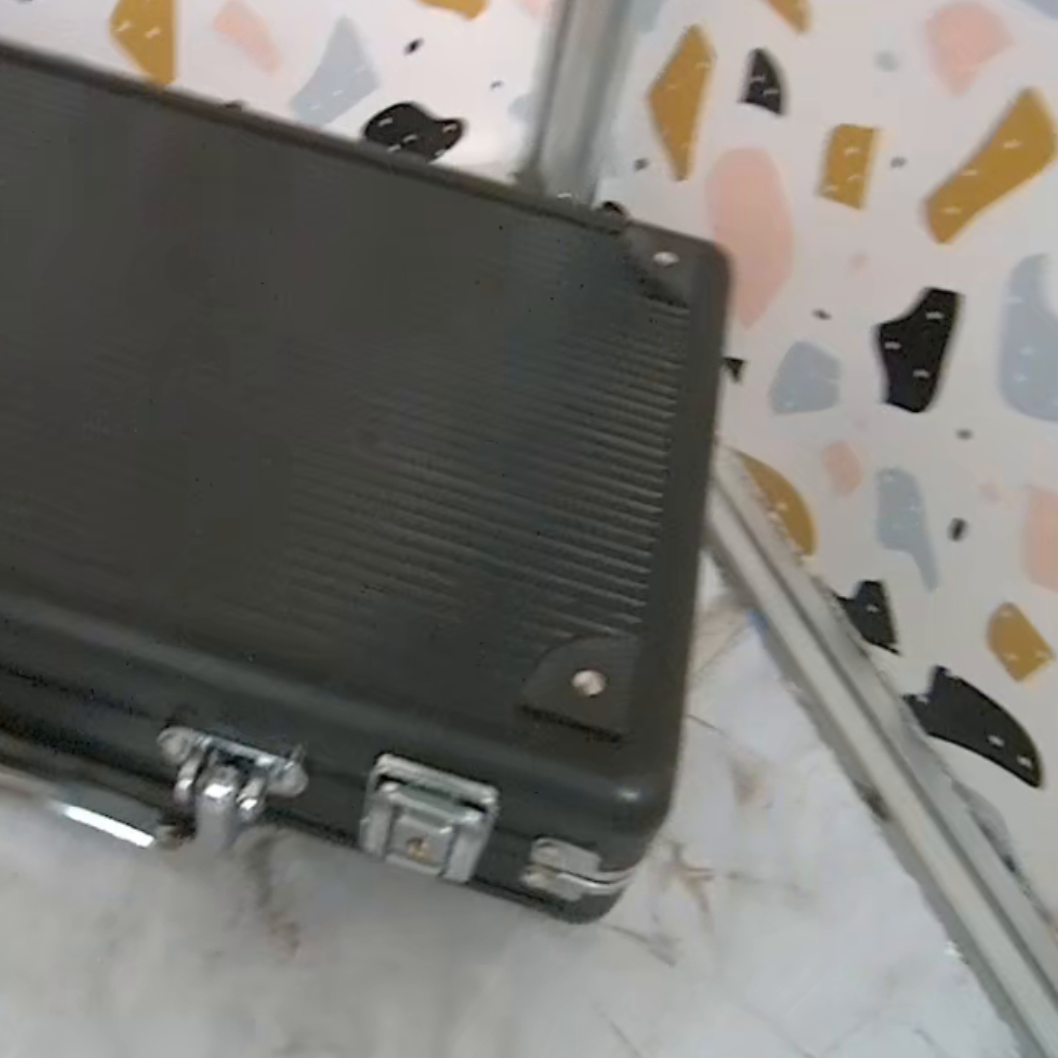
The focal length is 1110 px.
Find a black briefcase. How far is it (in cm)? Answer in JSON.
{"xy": [122, 452], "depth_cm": 26.9}
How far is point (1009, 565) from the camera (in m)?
0.338
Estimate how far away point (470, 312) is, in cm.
31.8
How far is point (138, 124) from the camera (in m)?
0.353
